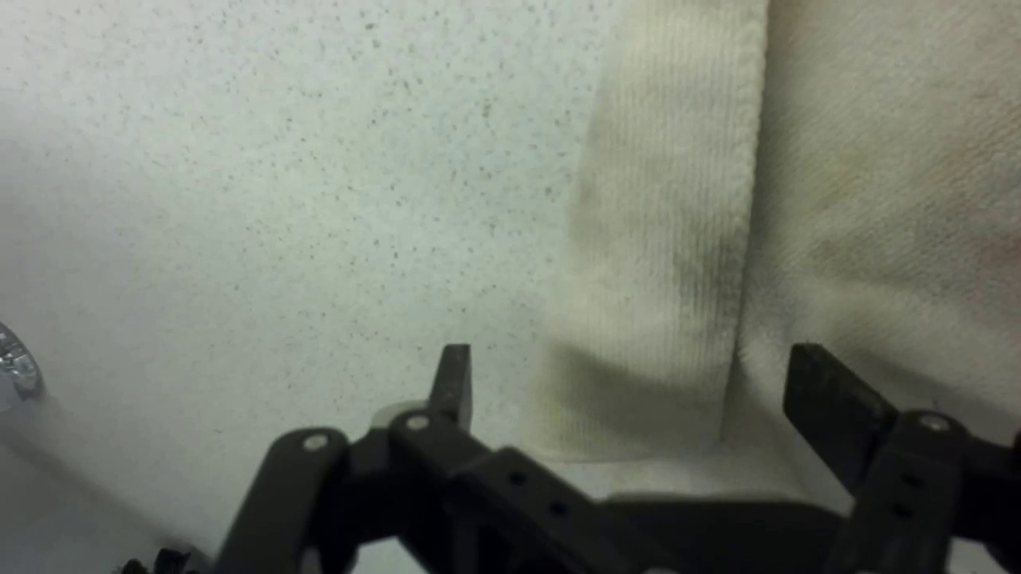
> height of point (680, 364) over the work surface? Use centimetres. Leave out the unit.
1.7
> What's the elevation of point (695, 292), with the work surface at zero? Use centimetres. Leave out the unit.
1.6
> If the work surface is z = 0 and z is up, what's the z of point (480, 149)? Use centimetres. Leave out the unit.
0.0
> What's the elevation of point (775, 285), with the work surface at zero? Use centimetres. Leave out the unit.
0.0
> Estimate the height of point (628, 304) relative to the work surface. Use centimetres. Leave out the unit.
2.0
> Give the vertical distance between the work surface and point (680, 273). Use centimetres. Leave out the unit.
1.7
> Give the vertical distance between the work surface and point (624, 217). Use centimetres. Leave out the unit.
1.6
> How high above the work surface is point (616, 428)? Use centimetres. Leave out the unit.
1.6
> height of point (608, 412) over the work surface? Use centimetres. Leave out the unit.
1.7
